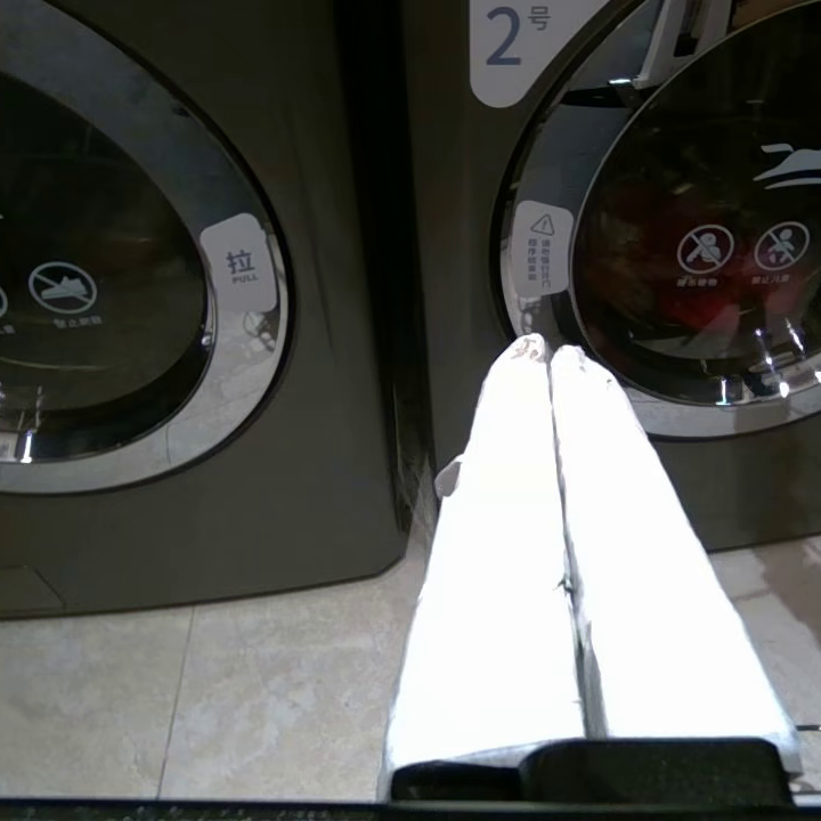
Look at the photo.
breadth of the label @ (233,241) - 5 cm.
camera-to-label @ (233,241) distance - 65 cm.
